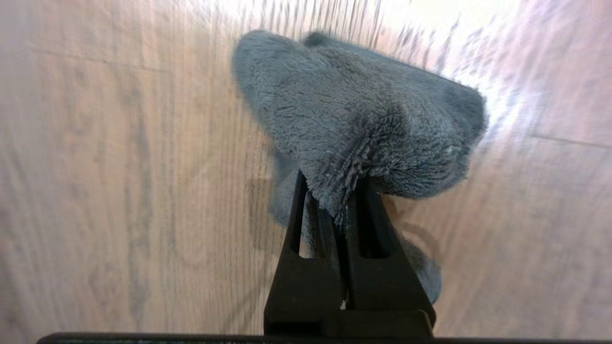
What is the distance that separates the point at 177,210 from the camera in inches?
10.65

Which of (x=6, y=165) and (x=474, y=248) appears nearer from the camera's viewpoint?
(x=474, y=248)

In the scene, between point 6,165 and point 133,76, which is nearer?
point 133,76

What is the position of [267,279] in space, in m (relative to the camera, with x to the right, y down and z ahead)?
(-0.037, 0.094, 0.272)

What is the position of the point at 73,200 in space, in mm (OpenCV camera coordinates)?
(-226, 26, 293)

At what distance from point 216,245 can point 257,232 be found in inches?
1.73

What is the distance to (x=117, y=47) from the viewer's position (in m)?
0.23

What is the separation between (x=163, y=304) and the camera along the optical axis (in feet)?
1.03

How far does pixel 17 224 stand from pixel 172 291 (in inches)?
7.16

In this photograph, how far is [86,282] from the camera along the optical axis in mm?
326

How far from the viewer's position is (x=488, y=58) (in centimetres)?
17.9

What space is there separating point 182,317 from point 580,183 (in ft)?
1.15

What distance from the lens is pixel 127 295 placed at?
1.051ft

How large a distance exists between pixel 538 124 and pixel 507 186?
42 millimetres

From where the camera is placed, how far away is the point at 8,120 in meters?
0.28

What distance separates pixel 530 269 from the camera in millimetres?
211

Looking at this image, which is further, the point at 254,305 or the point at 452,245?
the point at 254,305

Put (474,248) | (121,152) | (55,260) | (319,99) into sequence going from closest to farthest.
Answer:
(319,99)
(474,248)
(121,152)
(55,260)

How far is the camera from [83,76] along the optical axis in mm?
247

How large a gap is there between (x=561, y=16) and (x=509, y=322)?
0.20 meters

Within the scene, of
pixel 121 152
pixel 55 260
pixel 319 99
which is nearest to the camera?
pixel 319 99

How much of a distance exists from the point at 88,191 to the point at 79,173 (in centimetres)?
1.8

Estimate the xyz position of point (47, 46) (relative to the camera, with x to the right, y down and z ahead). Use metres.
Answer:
(-0.211, -0.102, 0.245)
